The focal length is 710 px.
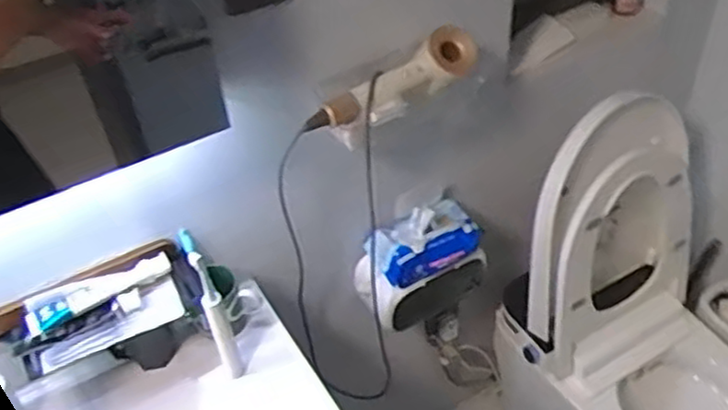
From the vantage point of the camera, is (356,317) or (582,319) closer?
(356,317)

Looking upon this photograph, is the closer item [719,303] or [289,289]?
[289,289]

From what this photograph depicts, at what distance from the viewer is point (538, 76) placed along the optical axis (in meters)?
1.242

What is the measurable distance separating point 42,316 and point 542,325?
887 millimetres

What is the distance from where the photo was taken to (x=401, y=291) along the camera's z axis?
1.187 metres

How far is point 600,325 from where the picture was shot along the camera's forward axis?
54.89 inches

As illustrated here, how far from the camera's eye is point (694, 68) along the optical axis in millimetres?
1518

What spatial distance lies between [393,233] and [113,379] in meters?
0.488

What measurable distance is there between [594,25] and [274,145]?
2.309 feet

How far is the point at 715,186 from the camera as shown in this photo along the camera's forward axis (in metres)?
1.582

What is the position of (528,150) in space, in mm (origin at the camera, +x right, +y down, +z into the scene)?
(296, -98, 1273)

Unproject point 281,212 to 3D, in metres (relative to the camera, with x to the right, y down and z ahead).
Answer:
(-0.122, 0.011, 1.051)

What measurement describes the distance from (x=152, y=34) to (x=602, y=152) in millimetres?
1146

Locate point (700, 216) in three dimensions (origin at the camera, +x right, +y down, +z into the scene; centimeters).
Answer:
(76.0, 2.7, 158.8)

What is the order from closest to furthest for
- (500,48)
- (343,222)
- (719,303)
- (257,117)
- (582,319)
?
(257,117) < (343,222) < (500,48) < (582,319) < (719,303)

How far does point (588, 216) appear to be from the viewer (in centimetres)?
123.3

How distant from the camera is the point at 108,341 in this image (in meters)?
0.929

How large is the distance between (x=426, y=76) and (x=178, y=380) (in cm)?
56.0

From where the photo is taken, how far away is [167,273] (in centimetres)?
98.1

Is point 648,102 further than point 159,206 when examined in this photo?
Yes

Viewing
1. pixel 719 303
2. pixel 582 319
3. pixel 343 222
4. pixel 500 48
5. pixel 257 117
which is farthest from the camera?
pixel 719 303

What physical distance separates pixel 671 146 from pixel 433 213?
478 millimetres

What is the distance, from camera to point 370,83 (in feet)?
3.110
